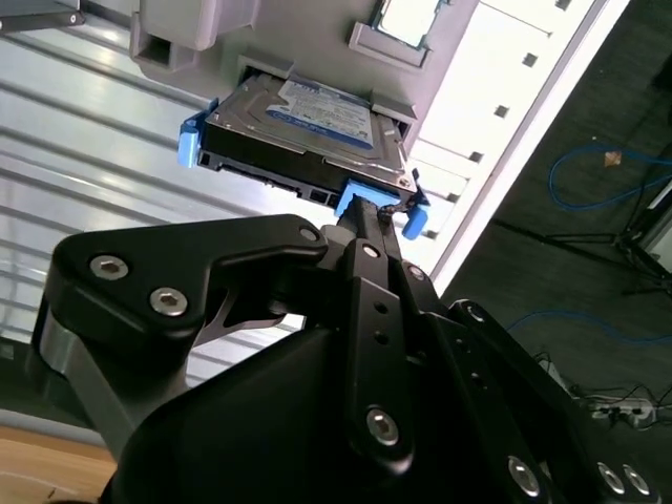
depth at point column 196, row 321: 72mm
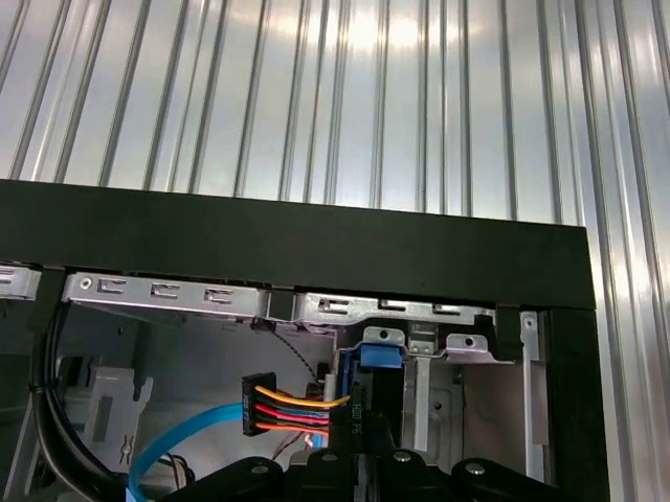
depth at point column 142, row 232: 168mm
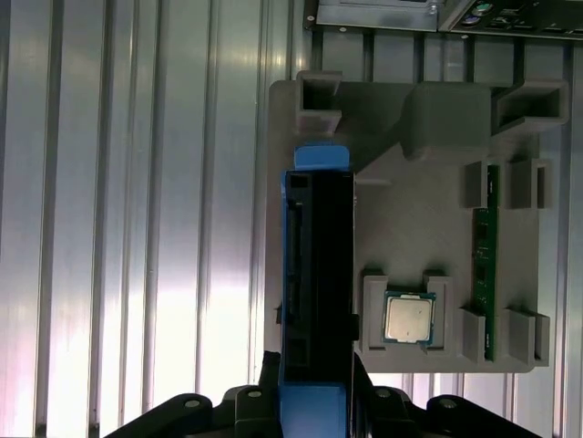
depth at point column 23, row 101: 270mm
